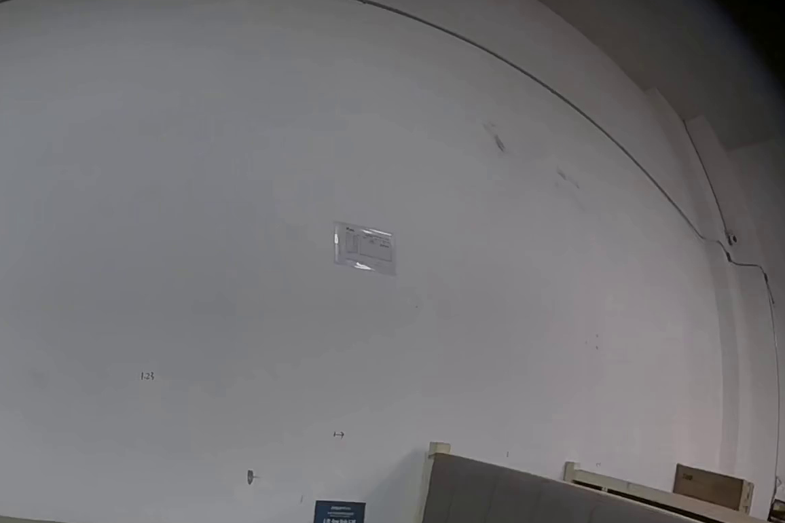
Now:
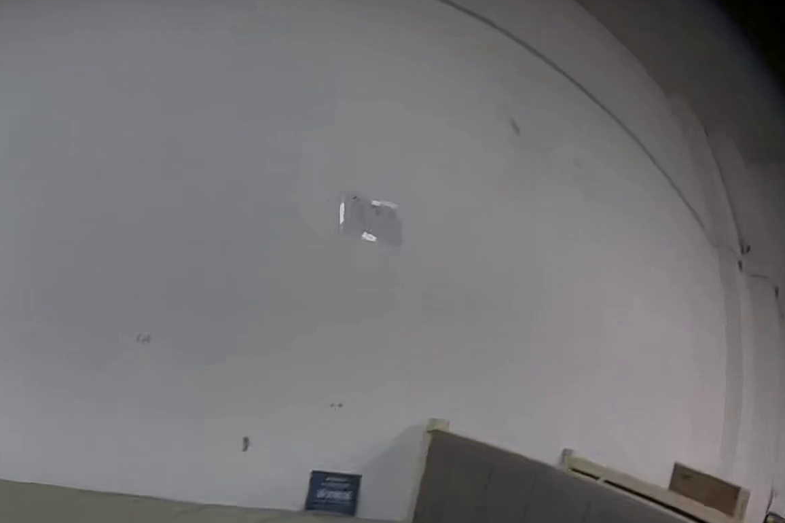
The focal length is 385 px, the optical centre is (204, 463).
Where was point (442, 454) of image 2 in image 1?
[444, 477]
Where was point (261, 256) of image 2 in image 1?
[259, 290]
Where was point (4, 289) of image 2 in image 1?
[9, 328]
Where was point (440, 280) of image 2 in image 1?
[434, 304]
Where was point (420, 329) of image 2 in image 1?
[417, 355]
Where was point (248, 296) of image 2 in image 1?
[247, 330]
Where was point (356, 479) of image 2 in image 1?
[360, 507]
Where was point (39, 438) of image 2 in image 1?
[46, 475]
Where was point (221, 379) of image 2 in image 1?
[223, 413]
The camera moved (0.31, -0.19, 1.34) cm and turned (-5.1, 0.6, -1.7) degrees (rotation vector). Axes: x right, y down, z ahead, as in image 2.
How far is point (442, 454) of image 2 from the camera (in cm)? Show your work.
In image 1: (444, 477)
Lens distortion: too large to triangulate
Depth by eye ≈ 101.7 cm
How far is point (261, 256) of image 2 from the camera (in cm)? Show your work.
In image 1: (259, 290)
Lens distortion: too large to triangulate
Depth by eye ≈ 104.4 cm
